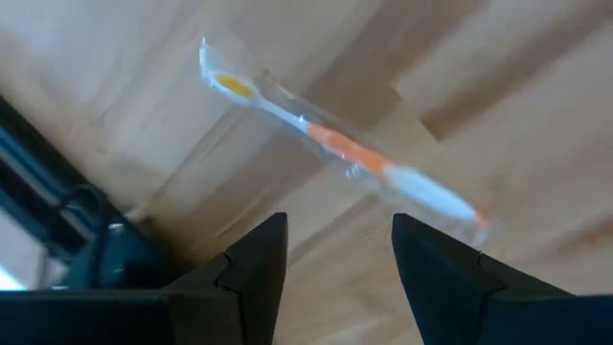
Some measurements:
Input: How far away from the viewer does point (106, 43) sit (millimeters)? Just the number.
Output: 197
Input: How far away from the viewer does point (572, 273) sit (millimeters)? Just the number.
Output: 183
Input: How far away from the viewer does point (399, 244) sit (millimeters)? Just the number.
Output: 93
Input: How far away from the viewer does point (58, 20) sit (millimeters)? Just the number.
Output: 199
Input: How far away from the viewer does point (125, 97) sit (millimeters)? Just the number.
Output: 208
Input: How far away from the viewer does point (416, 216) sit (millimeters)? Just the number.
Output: 192
